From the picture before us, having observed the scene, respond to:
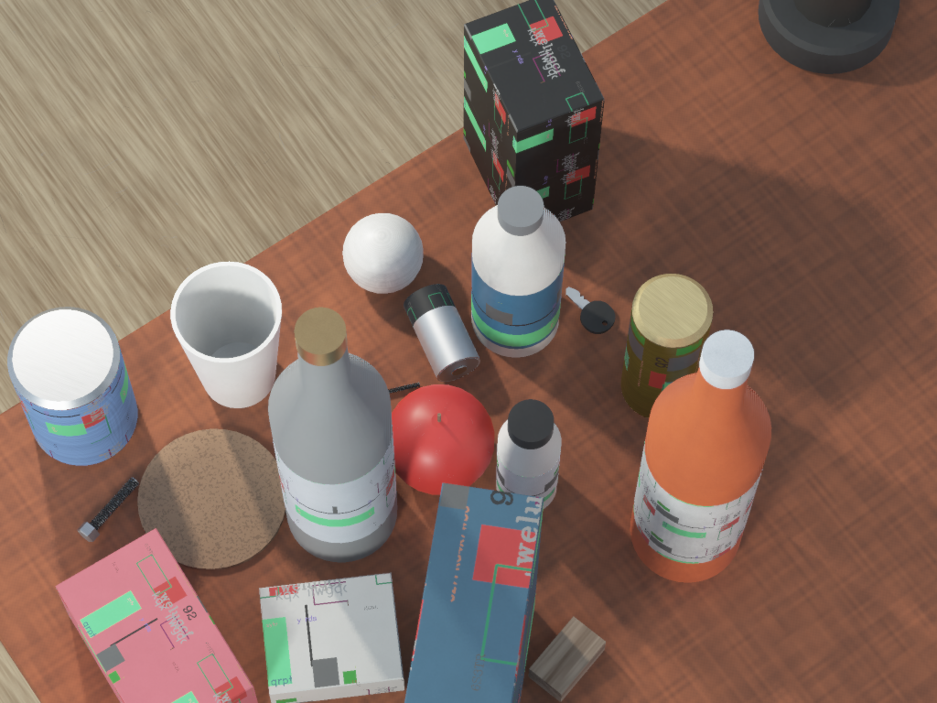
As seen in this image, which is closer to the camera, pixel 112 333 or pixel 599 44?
pixel 112 333

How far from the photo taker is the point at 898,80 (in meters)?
1.888

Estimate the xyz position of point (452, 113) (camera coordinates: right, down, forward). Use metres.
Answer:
(-0.017, -0.251, 2.702)

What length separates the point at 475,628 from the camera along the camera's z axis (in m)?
1.492

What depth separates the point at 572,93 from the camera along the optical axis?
1.696 meters

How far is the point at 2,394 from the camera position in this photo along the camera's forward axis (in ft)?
8.436

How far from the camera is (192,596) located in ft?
5.443

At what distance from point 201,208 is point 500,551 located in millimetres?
1213

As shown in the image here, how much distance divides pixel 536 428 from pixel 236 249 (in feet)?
3.411

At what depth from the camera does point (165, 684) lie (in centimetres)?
163.5

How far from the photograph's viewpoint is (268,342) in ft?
5.531

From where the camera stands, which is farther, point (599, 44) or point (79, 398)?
point (599, 44)

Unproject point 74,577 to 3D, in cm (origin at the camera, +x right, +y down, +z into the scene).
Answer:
(-25.7, 14.7, 166.4)

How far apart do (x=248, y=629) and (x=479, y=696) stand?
11.29 inches

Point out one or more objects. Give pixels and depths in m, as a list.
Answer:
- coaster (212,499): 1.750 m
- cup (230,328): 1.779 m

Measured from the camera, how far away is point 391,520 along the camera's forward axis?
1724 mm

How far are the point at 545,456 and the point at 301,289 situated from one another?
0.826ft

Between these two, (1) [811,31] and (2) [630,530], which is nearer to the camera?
(2) [630,530]
